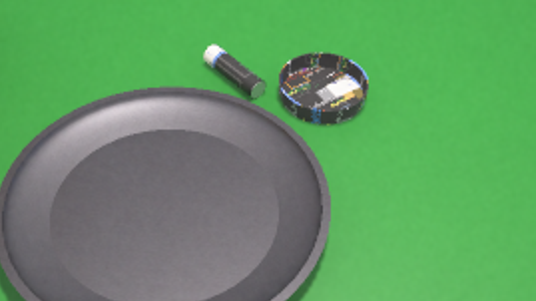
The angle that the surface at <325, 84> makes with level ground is 0 deg.
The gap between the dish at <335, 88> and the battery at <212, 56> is 8 millimeters.
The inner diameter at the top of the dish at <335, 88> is 57 millimeters.
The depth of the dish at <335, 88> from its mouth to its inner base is 11 millimeters.
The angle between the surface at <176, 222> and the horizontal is 0 deg.
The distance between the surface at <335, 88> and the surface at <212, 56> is 87 millimeters.
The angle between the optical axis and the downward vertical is 44 deg.
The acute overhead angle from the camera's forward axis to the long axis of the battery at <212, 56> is 44 deg.
